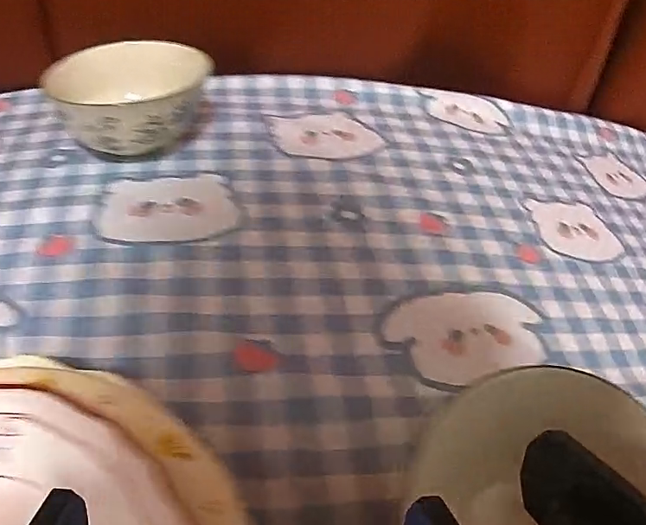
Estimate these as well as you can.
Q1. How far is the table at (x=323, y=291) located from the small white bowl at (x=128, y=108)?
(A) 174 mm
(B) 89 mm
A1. A

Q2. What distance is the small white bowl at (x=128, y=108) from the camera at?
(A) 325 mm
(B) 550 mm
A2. A

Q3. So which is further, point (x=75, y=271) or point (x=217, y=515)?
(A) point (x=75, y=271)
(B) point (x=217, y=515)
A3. A

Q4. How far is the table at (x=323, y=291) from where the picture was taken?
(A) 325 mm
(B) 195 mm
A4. A

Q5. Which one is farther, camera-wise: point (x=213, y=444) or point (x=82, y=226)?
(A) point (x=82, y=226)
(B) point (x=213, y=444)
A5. A

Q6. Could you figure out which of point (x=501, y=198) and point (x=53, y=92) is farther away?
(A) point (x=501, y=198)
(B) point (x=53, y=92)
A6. A

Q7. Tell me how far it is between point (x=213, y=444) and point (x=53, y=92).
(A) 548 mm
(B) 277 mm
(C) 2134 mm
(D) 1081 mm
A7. B

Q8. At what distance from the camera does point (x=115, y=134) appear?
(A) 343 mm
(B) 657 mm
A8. A

